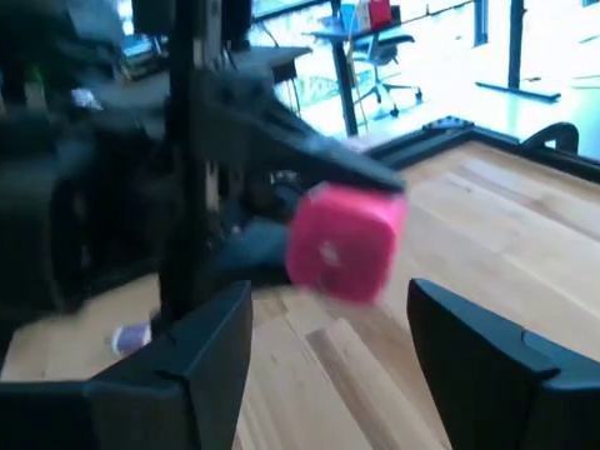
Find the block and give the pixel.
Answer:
[344, 240]

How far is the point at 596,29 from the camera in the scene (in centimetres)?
399.9

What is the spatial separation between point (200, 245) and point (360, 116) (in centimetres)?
335.8

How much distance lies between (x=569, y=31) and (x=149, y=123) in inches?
195.53

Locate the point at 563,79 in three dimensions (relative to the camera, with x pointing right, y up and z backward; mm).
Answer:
(2112, 1169, -3219)

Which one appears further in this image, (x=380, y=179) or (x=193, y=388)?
(x=380, y=179)

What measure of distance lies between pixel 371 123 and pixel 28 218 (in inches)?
132.64

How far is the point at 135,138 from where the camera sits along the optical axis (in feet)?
0.496

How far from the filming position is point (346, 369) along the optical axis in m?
0.360

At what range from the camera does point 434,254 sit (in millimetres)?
462

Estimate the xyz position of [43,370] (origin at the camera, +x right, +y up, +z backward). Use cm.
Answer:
(-28.5, -16.2, -44.6)

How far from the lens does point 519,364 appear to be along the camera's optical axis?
0.206ft

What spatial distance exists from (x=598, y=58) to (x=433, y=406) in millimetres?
4263

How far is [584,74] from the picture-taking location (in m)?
3.202

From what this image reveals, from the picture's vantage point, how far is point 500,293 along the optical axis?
392 mm

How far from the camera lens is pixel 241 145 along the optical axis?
0.478 ft

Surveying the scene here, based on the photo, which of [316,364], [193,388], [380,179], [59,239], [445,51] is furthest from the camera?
[445,51]

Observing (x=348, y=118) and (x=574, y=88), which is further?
(x=574, y=88)
